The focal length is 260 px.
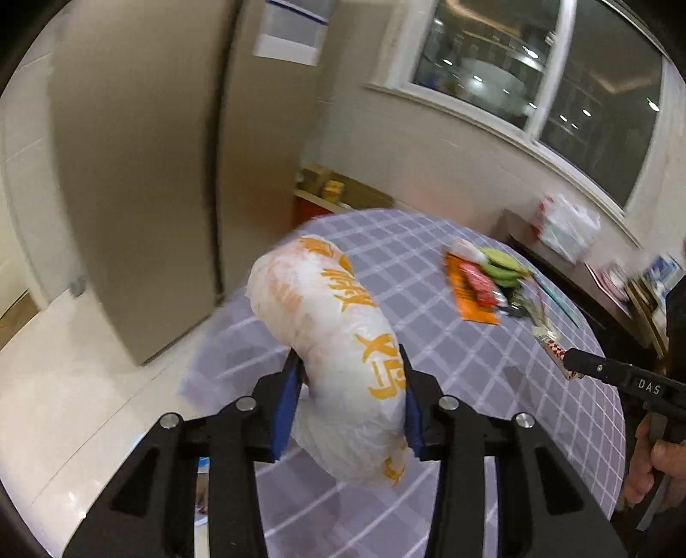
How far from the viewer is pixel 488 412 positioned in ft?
0.594

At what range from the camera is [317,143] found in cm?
134.0

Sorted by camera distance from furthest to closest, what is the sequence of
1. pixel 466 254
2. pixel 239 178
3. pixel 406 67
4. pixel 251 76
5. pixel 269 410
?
pixel 406 67 → pixel 239 178 → pixel 251 76 → pixel 466 254 → pixel 269 410

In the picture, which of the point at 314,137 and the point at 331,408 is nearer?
the point at 331,408

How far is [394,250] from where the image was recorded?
0.324 meters

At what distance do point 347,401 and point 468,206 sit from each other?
1264 mm

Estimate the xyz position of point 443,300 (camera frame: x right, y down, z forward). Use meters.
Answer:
(0.107, 0.015, 0.275)

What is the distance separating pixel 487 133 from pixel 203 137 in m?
1.106

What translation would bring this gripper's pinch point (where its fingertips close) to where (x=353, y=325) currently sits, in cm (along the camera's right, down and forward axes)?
(0.3, -2.0, -3.2)

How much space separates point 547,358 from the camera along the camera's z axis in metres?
0.247

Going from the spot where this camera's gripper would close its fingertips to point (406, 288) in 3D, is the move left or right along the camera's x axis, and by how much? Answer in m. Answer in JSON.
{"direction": "right", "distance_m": 0.065}

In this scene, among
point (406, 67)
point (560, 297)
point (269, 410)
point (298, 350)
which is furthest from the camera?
point (406, 67)

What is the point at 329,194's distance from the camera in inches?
49.14

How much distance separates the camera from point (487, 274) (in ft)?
0.983

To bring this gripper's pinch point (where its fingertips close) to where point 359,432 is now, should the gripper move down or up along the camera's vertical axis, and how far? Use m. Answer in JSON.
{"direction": "down", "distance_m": 0.020}

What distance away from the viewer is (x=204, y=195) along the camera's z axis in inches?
26.72

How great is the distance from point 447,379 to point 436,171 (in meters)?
1.167

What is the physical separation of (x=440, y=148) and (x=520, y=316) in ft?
3.422

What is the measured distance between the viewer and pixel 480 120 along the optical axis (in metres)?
0.883

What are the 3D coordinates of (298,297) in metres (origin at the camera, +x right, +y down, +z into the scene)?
(-0.019, 0.004, 0.107)

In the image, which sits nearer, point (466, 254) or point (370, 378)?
point (370, 378)

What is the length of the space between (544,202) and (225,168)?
121.6 cm

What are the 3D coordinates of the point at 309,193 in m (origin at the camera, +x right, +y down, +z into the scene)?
(-0.180, -0.463, 1.255)

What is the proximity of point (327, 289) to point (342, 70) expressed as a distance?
146.4 centimetres

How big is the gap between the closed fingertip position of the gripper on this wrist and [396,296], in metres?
0.143

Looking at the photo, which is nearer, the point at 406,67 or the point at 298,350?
the point at 298,350

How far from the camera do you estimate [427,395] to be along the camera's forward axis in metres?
0.083
